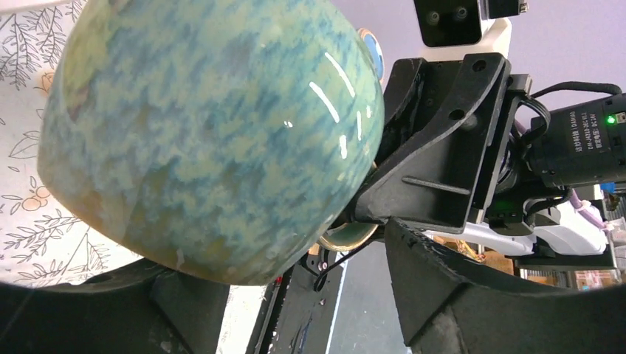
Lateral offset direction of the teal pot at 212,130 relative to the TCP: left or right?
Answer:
Left
